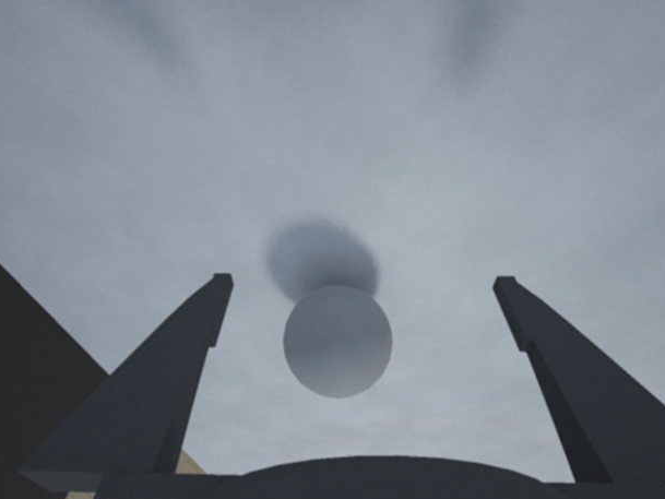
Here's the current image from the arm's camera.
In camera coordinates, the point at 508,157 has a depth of 17.8 cm.
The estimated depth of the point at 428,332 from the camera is 26.8 cm.
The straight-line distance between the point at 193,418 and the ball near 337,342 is 27.1 cm.
